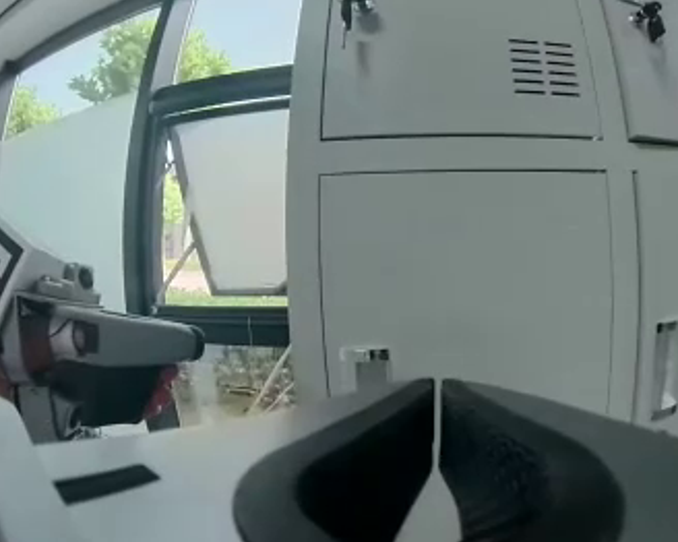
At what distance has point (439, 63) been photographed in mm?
234

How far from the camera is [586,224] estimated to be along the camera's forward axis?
0.211m

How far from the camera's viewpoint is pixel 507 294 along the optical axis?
0.236m

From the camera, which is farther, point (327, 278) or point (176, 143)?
point (176, 143)

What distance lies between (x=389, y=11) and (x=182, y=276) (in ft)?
4.599

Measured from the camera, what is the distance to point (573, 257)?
21.7 centimetres

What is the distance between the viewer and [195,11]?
1219 millimetres

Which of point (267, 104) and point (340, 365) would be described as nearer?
point (340, 365)

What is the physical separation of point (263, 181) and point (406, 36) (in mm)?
1043

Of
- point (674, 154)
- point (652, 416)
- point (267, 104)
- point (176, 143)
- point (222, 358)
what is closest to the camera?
point (674, 154)

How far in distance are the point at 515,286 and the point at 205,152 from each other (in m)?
1.340

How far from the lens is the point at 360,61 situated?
252 mm

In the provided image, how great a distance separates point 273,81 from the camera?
40.60 inches

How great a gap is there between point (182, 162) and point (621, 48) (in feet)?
4.883

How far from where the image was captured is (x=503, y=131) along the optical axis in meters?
0.225

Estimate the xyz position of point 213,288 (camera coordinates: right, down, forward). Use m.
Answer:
(-0.548, 0.081, 1.418)

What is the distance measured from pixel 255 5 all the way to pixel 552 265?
1586 millimetres

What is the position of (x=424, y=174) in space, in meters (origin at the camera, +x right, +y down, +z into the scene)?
(0.069, -0.081, 0.246)

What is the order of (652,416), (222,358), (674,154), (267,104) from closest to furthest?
(674,154)
(652,416)
(267,104)
(222,358)

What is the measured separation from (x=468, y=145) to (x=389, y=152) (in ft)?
0.225

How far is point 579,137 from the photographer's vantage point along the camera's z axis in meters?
0.207

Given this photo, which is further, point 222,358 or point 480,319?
point 222,358

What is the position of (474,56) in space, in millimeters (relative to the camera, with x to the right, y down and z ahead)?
(112, -196, 224)
